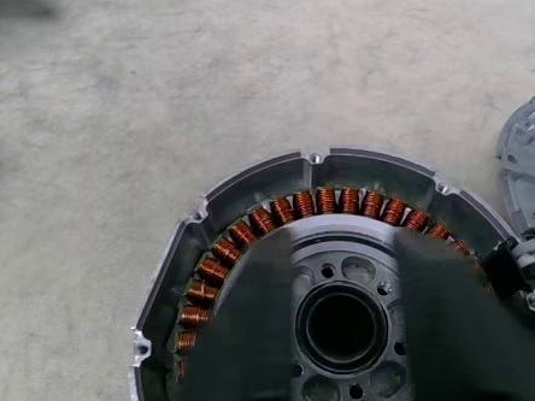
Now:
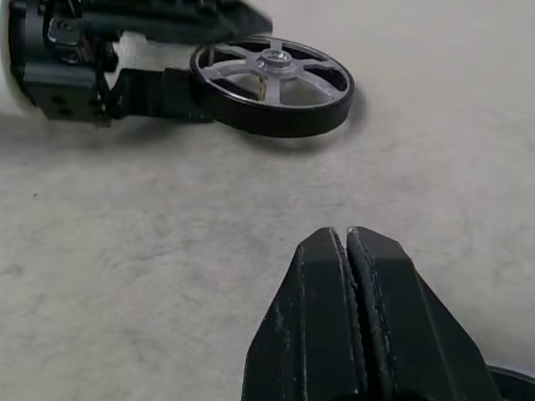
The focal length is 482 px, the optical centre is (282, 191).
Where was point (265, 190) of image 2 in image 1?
[111, 24]
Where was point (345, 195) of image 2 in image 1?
[202, 20]
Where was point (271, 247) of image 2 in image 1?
[121, 81]
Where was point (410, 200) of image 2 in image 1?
[273, 18]
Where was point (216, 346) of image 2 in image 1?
[64, 188]
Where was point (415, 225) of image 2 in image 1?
[278, 43]
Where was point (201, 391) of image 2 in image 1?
[51, 235]
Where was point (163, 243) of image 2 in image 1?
out of view
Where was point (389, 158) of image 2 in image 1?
out of view
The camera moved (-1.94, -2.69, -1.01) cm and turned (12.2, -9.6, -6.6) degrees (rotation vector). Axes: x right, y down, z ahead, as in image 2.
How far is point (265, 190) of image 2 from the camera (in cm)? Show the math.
Match in image 1: (111, 24)
Lens distortion: small
Without the rotation = (111, 24) rotated by (-12.2, 9.6, 6.6) degrees = (216, 125)
Disparity in y = 125 − 190 = -65 px
Pixels from centre = 125 − 191 = -66 px
Depth = (focal length × move down − pixels from centre × move ahead) / disparity = (482 × (-2.69) − (-66) × (-1.01)) / (-65) = (-1296.58 − 66.66) / (-65) = -1363.24 / (-65) = 21.0 cm
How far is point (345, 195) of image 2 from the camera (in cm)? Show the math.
Match in image 1: (202, 20)
Lens distortion: small
Without the rotation = (202, 20) rotated by (-12.2, 9.6, 6.6) degrees = (299, 127)
Disparity in y = 127 − 195 = -68 px
Pixels from centre = 127 − 191 = -64 px
Depth = (focal length × move down − pixels from centre × move ahead) / disparity = (482 × (-2.69) − (-64) × (-1.01)) / (-68) = (-1296.58 − 64.64) / (-68) = -1361.22 / (-68) = 20.0 cm
